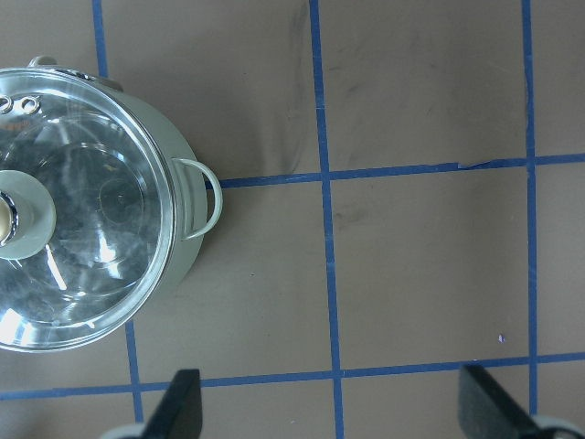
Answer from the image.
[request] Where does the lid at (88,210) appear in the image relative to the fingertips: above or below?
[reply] Above.
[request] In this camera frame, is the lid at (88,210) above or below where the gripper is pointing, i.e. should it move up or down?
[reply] Up.
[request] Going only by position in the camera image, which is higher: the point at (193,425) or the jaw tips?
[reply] The jaw tips.
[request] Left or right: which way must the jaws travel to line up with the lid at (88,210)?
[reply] Left.
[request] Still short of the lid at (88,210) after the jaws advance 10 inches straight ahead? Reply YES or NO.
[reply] NO.
